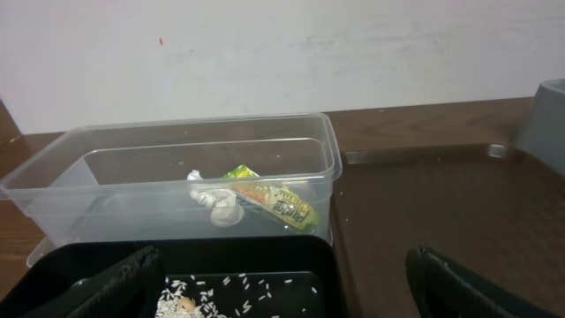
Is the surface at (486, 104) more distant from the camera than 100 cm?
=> No.
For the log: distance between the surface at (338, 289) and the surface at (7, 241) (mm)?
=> About 397 mm.
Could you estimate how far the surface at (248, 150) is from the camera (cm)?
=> About 36.9 cm.
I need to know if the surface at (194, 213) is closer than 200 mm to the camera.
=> No.
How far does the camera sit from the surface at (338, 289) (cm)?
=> About 24.5 cm.
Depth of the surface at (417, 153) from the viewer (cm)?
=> About 43.9 cm.
